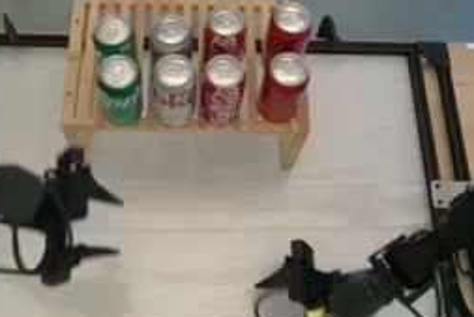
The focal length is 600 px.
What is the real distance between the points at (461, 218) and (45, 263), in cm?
52.2
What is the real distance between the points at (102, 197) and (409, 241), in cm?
42.6
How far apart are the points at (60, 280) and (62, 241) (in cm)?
5.4
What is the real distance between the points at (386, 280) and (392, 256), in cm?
3.9
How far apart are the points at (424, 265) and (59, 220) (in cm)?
48.8
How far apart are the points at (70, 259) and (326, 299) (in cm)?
37.7
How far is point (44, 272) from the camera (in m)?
0.747
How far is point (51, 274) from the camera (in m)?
0.726
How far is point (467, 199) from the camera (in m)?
0.904
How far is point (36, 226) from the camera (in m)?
0.748
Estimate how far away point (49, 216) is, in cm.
71.7
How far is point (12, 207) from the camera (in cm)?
65.0
